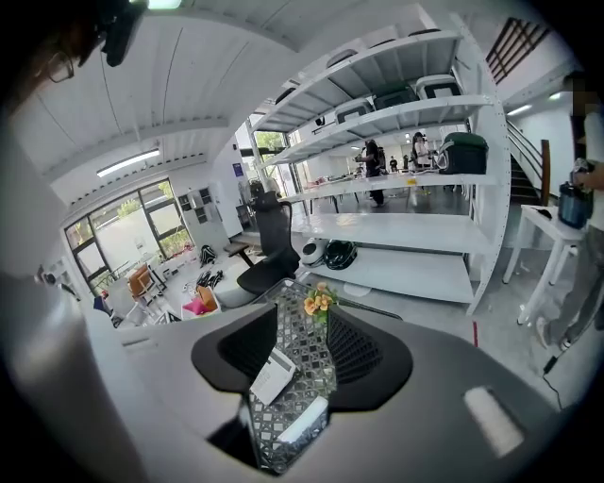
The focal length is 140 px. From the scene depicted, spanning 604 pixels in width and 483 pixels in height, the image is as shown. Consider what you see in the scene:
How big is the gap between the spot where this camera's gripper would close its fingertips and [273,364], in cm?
42.0

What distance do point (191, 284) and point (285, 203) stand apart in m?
2.698

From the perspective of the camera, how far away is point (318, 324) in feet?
1.616

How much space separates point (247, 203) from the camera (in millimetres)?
4396

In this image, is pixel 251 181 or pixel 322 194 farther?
pixel 251 181

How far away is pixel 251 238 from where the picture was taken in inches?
141.70

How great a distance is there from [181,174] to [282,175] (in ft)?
11.901

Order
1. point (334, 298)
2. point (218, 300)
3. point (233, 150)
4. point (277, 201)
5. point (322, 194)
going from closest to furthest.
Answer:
point (334, 298) < point (322, 194) < point (277, 201) < point (218, 300) < point (233, 150)

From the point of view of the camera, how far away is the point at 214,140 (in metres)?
2.735

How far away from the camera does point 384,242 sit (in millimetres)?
976

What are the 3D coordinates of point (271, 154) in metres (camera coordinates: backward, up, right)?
(-5.274, 3.331, -1.299)

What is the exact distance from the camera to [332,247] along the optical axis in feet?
5.163

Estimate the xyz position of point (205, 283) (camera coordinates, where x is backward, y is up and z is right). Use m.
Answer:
(-1.650, -0.639, -1.318)

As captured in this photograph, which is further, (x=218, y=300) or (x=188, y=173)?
(x=188, y=173)

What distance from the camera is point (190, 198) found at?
3117 millimetres

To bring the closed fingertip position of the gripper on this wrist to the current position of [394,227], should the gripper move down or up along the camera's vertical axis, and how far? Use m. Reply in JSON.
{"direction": "up", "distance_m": 0.122}

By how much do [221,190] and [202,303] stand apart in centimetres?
356.4

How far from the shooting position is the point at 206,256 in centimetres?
322.0

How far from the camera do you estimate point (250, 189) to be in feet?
14.777

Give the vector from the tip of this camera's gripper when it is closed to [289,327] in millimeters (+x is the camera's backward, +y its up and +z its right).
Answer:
(-400, -310, -49)

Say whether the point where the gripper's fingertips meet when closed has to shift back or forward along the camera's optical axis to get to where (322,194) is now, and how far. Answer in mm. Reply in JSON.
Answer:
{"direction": "forward", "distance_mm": 1014}

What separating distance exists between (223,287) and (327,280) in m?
1.314

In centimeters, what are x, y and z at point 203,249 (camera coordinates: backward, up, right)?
(-319.8, -34.3, -254.3)

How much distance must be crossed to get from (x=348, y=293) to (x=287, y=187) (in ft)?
16.846

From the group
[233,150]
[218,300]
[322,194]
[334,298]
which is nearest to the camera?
[334,298]

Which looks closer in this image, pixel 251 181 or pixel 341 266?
pixel 341 266

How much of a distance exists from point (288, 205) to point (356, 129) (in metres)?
0.837
